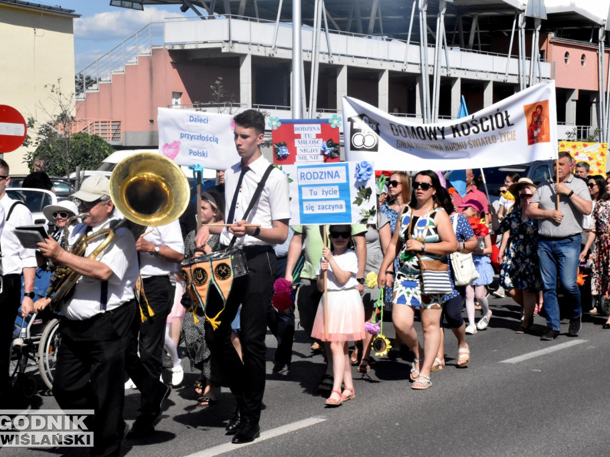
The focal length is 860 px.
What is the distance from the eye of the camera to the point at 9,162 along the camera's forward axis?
34363 millimetres

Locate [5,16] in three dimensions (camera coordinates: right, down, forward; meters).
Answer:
(-12.32, -8.74, 35.20)

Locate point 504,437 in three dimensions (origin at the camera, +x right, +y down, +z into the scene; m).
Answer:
(1.36, 1.42, 5.84)

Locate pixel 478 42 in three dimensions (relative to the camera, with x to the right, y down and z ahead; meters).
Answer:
(11.00, -11.81, 54.54)

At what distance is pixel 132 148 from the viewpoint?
37309 millimetres

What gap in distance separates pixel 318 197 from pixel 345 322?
1.05 meters

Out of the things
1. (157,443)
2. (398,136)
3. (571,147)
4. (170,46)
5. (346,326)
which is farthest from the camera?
(170,46)

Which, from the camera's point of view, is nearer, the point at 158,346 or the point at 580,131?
the point at 158,346

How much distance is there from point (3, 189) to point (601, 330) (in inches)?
274

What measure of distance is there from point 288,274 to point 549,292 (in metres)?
3.36

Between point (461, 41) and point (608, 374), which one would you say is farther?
point (461, 41)

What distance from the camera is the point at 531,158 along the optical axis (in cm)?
901

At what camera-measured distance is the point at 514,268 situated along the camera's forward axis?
10.3m

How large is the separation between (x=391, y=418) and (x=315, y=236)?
218 cm

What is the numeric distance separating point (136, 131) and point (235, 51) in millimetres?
5897

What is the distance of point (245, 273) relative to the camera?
565cm

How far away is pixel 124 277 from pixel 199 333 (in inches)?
81.2

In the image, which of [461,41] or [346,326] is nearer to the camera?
[346,326]

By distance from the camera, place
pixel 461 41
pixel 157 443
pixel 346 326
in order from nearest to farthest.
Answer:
pixel 157 443
pixel 346 326
pixel 461 41

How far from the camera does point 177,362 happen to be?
24.8 ft

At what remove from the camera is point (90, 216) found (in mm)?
5032

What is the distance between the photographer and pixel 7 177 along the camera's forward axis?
270 inches

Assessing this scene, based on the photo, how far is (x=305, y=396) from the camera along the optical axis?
7106 millimetres
